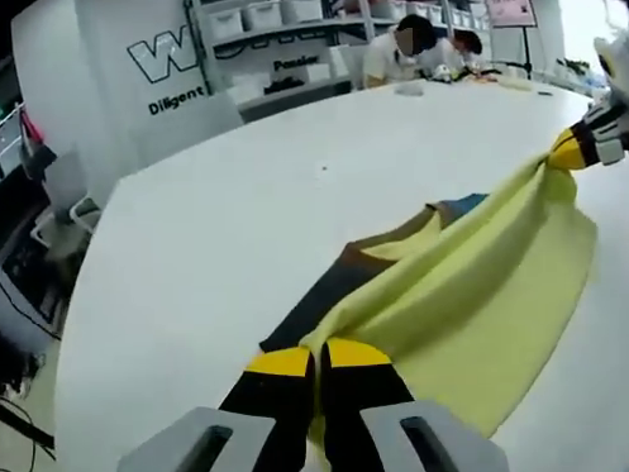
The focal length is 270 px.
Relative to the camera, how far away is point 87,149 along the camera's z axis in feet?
5.16

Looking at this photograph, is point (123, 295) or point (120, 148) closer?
point (123, 295)

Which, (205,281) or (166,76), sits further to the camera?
(166,76)

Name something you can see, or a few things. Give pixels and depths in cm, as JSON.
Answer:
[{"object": "yellow garment", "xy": [485, 286], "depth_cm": 15.5}]

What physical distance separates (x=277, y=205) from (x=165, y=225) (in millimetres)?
202

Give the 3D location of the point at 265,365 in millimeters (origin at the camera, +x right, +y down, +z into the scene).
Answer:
(-18, 48, 90)

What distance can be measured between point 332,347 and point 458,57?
2399mm

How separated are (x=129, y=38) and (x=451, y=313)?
2.74 m

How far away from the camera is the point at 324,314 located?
0.21 m

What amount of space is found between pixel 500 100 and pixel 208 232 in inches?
39.21

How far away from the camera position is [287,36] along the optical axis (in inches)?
85.54

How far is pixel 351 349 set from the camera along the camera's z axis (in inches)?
3.93

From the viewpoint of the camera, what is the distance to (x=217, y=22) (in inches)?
54.99

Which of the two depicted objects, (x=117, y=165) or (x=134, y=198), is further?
(x=117, y=165)

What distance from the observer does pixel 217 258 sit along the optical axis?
306 millimetres

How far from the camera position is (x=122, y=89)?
1.61 metres

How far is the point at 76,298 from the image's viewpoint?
0.29 m

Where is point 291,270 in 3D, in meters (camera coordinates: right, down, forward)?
(-0.023, 0.034, 0.269)
